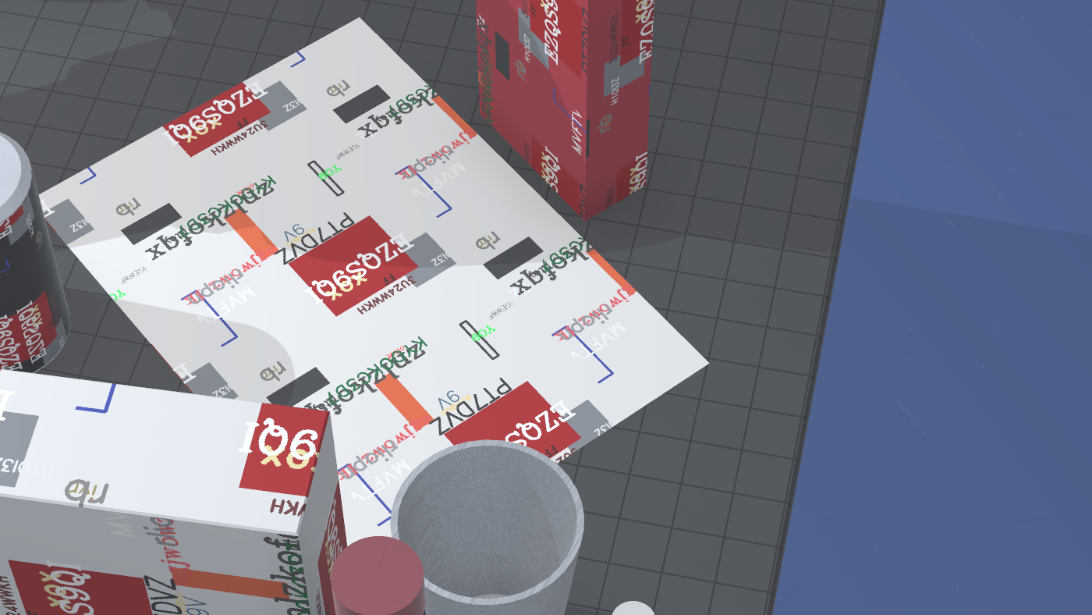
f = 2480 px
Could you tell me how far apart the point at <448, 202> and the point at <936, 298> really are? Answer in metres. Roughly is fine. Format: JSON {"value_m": 1.0}
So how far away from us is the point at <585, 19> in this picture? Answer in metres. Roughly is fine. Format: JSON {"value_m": 1.2}
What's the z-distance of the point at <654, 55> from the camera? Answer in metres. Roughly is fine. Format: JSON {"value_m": 1.3}
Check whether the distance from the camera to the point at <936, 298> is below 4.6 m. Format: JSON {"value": true}
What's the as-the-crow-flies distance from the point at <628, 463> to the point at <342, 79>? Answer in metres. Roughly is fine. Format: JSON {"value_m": 0.3}
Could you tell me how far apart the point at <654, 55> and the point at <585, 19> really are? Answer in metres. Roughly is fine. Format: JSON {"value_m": 0.2}
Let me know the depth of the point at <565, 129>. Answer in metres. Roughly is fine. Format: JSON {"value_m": 1.2}
